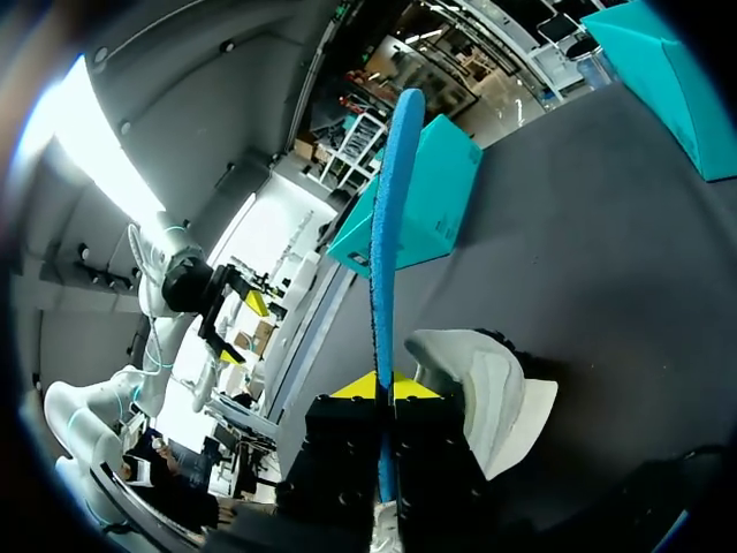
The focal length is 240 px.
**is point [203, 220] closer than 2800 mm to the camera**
no

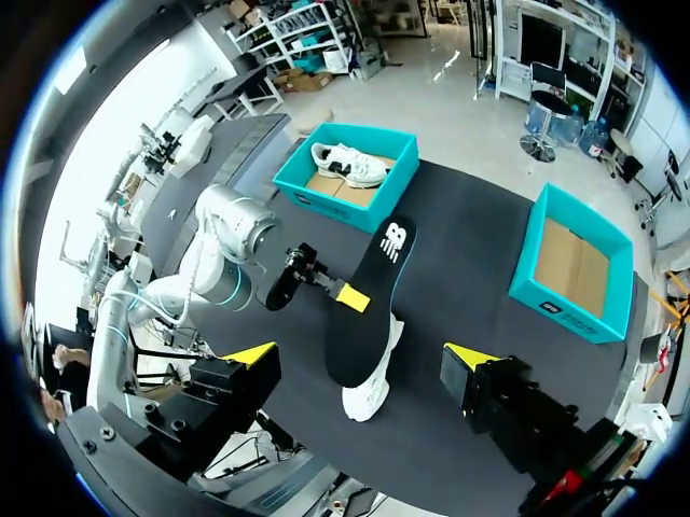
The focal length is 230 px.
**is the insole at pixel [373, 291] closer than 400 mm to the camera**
yes

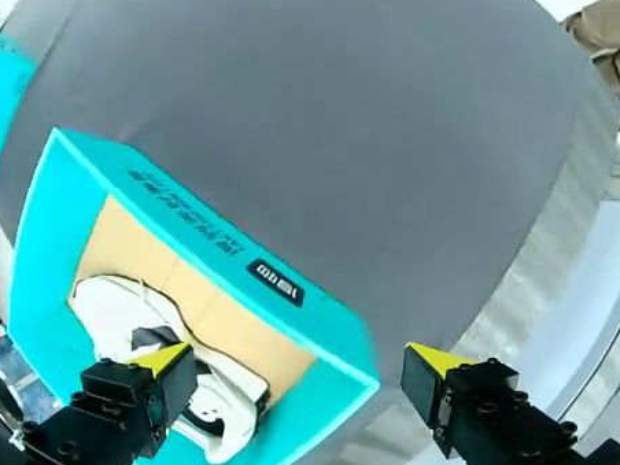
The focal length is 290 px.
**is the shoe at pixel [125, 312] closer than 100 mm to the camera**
no

